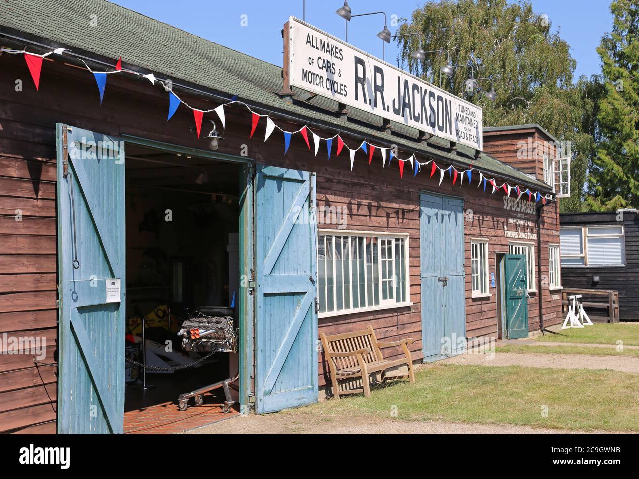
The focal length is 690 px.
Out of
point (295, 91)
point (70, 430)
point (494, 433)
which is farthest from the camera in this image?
point (295, 91)

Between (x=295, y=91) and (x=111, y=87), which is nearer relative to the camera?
(x=111, y=87)

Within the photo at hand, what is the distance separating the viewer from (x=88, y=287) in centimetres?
614

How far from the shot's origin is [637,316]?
74.4 feet

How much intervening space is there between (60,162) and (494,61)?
31.1m

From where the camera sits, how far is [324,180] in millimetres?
9805

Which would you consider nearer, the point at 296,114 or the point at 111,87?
the point at 111,87

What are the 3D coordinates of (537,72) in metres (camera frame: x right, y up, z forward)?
(10.70, 8.20, 34.15)

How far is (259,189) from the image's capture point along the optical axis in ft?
27.7

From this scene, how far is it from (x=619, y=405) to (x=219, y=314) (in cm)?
509

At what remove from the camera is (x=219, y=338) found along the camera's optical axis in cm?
875

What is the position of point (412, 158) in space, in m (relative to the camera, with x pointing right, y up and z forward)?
(1.50, 1.31, 11.15)

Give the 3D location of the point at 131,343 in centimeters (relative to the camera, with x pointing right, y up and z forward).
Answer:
(-291, -161, 1074)

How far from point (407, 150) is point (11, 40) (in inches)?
276

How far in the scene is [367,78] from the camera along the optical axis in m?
11.1

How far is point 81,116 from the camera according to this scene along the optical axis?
631 cm

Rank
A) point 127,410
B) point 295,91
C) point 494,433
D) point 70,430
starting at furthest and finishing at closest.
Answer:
point 295,91
point 127,410
point 494,433
point 70,430

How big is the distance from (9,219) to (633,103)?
33.1 m

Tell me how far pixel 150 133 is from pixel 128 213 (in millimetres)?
5791

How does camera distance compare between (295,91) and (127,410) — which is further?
(295,91)

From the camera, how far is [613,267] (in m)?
23.0

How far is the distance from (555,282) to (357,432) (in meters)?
15.4

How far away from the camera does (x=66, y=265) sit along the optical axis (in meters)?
5.89
